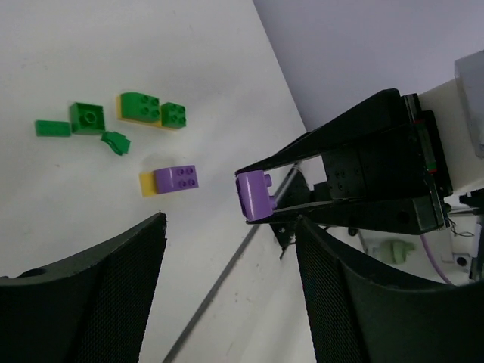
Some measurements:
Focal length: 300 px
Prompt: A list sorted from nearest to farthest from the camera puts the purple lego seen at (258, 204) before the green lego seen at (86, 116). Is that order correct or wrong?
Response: correct

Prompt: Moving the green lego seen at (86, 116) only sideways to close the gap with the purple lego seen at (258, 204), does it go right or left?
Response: right

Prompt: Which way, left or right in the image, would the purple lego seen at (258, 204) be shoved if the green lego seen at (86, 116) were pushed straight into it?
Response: right

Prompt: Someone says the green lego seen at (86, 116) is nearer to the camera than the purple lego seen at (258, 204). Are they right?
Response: no

